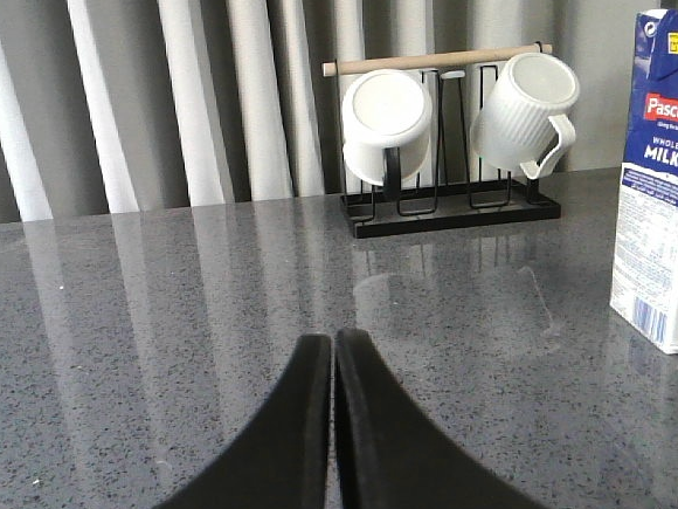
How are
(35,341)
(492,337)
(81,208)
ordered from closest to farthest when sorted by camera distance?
(492,337) < (35,341) < (81,208)

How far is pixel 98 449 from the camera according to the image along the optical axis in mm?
315

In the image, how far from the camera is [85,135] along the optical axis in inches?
30.00

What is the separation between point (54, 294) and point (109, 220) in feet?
0.74

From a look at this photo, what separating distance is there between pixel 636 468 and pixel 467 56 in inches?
17.79

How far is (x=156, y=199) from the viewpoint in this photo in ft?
2.53

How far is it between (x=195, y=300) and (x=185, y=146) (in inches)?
12.69

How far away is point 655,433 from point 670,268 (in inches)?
4.03

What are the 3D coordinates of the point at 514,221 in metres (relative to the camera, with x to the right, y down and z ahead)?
(0.187, -0.035, 0.607)

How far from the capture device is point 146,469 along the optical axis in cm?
29.7

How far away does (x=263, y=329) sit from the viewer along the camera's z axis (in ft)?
1.39

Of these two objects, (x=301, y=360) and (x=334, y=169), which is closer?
(x=301, y=360)

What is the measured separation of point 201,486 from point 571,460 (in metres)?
0.26

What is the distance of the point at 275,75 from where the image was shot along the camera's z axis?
28.23 inches

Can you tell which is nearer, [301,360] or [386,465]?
[386,465]

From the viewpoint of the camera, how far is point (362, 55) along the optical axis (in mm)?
724

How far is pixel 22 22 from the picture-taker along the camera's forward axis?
686mm

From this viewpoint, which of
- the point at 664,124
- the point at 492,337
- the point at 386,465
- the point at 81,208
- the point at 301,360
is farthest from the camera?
the point at 81,208

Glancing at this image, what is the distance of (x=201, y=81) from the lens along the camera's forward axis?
70.6cm

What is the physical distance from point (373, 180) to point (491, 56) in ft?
0.61

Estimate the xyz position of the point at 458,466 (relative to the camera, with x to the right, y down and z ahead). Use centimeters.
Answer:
(1.4, 2.5, 7.0)

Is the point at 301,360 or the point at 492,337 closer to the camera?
the point at 301,360

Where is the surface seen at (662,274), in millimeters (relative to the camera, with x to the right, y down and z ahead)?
(196, 12, 349)
